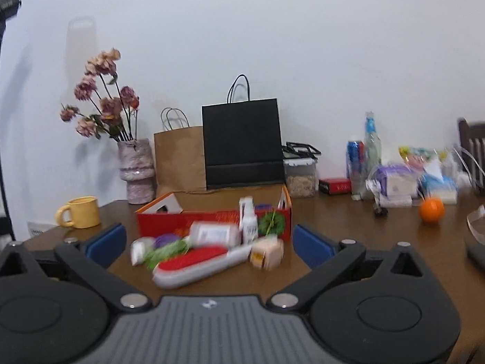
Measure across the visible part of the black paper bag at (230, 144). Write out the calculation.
Actual size ≈ 25.2 cm
Endpoints: (203, 147), (281, 141)
Size in the image = √((281 − 203)² + (147 − 141)²) = 78 px
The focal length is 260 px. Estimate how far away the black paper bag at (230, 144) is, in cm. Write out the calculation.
Depth = focal length × actual size / size in the image = 260 × 25.2 / 78 = 84.0 cm
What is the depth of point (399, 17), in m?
0.70
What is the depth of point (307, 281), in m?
0.07
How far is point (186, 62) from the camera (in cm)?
93.5
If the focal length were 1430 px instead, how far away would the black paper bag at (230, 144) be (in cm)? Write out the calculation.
Depth = focal length × actual size / size in the image = 1430 × 25.2 / 78 = 462.0 cm
